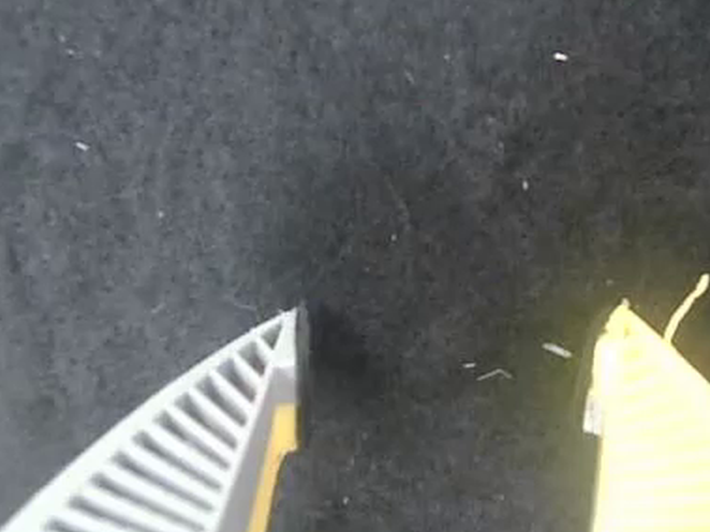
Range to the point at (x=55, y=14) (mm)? 116 millimetres.
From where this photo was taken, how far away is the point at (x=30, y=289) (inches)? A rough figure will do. 5 inches.
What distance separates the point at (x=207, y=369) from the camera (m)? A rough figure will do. 0.11 metres.
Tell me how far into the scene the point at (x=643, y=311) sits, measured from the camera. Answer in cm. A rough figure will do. 12 centimetres.
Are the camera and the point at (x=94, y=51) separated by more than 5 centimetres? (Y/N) Y.
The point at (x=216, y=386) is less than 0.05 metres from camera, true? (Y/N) N.
